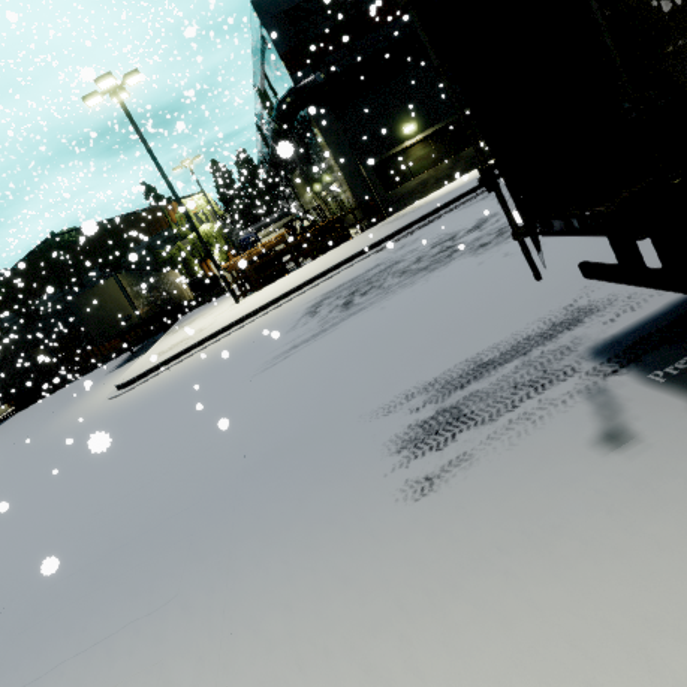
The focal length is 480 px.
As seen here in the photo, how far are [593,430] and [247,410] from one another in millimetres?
5073

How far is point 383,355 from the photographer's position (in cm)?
656

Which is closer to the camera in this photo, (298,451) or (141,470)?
(298,451)

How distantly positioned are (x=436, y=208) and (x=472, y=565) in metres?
14.3

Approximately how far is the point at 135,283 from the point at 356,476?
2378 cm

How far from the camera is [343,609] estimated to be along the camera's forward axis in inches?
120

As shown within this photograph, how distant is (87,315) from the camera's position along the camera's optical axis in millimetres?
22558

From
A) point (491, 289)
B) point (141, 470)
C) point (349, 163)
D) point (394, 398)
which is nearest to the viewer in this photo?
point (394, 398)

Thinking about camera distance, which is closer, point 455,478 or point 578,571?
point 578,571

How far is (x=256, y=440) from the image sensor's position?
238 inches

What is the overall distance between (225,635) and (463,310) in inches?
185

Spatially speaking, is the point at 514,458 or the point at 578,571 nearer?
the point at 578,571

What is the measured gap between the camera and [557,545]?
107 inches

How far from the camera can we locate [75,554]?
570 centimetres

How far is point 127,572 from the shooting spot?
472 centimetres

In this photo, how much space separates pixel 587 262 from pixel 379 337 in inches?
153

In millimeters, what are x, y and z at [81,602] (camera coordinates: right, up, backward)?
(-2474, -2408, -4651)

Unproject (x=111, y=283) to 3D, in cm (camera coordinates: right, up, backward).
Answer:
(-1132, 295, -2248)

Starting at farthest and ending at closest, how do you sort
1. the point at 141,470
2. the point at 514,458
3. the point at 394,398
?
the point at 141,470, the point at 394,398, the point at 514,458

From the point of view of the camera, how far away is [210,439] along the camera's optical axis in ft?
23.0

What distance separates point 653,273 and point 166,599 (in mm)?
4290

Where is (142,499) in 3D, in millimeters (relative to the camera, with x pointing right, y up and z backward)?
(-2579, -1962, -6232)

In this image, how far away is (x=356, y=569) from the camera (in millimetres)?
3289
